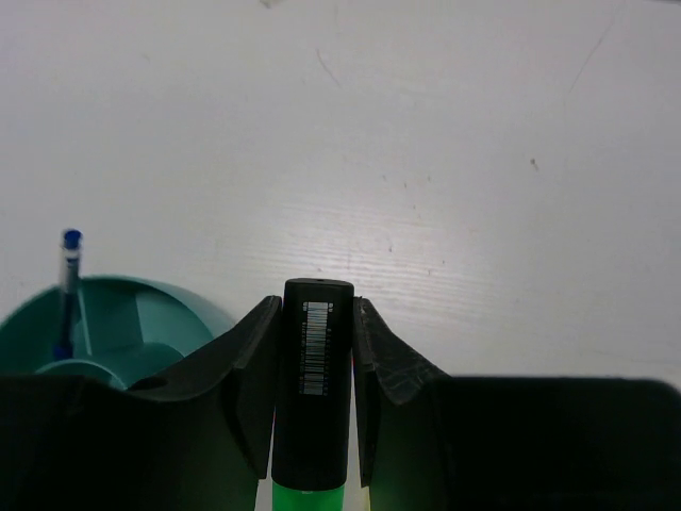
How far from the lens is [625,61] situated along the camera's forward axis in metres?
0.356

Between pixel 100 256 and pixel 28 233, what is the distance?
6.2 cm

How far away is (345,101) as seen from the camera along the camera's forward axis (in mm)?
348

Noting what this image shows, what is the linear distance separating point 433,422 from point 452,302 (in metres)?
0.305

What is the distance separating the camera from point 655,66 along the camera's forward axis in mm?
356

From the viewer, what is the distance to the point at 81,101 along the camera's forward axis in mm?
344

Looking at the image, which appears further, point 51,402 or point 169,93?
point 169,93

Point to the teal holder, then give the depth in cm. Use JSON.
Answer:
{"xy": [150, 320], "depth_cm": 28.8}

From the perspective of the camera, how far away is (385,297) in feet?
1.073

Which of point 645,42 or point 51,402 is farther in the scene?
point 645,42

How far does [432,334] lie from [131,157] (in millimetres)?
281

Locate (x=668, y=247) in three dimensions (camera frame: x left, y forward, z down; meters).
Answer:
(-0.273, 0.336, -0.010)

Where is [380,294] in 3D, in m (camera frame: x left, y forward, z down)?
(-0.038, 0.328, 0.027)

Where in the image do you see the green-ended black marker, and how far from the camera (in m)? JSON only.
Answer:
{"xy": [311, 373], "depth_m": 0.133}

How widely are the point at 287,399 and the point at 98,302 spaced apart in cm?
16.6

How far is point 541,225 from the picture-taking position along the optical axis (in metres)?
0.336

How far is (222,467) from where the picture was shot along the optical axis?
7.0cm

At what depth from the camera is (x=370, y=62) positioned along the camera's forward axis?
35.3 centimetres

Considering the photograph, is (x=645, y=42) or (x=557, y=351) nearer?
(x=557, y=351)
